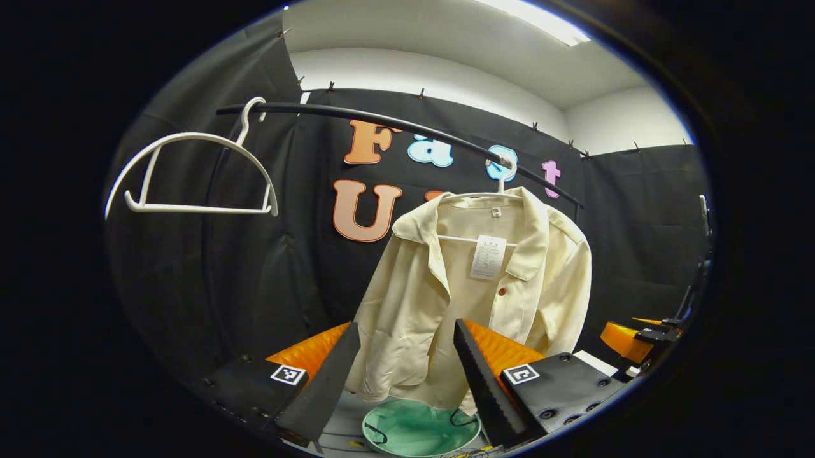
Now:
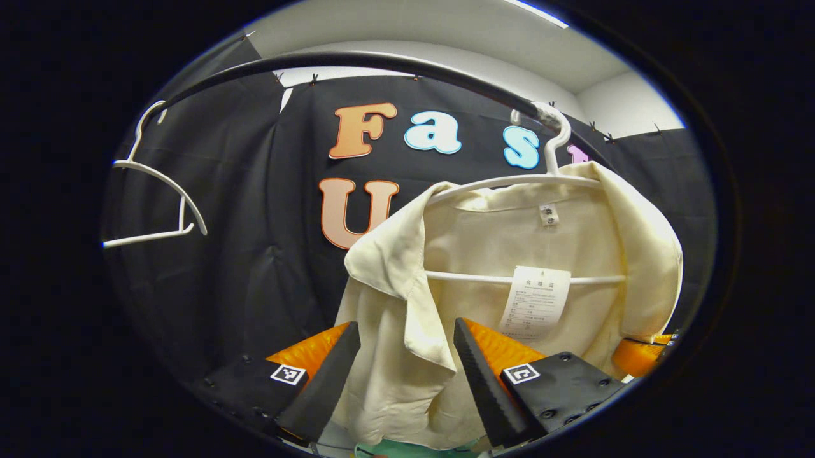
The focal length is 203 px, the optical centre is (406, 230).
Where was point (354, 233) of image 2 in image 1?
[362, 227]
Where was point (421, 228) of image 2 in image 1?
[436, 213]
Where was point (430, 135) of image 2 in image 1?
[429, 150]
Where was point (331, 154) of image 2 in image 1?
[346, 159]
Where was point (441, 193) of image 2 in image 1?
[446, 197]
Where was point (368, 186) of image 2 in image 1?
[376, 188]
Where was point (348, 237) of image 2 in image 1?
[357, 230]
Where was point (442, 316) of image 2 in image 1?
[446, 263]
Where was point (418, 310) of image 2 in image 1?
[433, 251]
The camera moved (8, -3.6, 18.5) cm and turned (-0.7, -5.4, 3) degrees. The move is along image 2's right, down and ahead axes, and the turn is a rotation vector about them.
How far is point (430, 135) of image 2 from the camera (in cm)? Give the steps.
In image 1: (429, 150)
Lens distortion: too large to triangulate
Depth ≈ 73.6 cm
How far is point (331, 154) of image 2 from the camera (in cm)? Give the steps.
In image 1: (346, 159)
Lens distortion: too large to triangulate
Depth ≈ 75.5 cm
